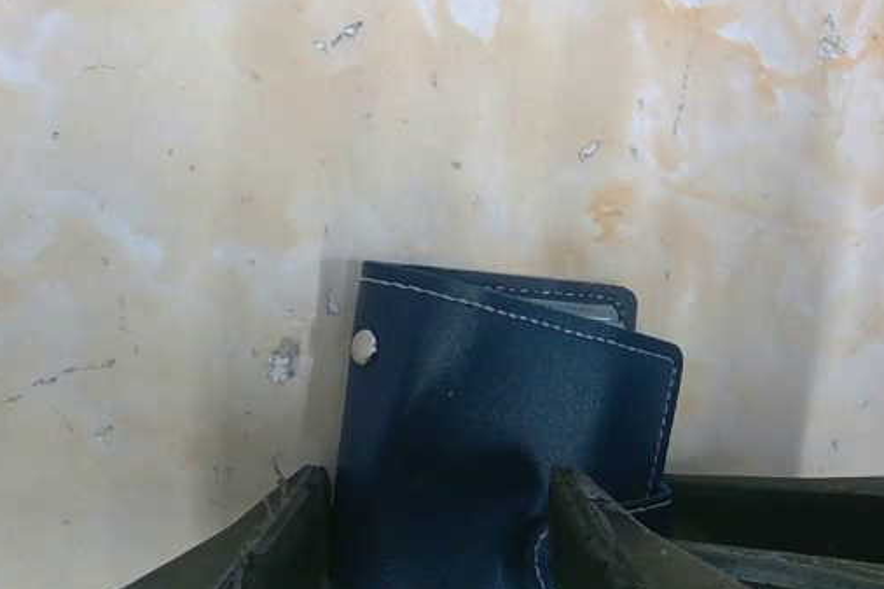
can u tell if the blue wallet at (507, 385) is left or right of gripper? Right.
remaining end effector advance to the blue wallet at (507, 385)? About 1.3 cm.
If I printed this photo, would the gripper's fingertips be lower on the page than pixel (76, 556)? No.
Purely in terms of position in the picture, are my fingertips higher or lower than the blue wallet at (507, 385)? Lower.
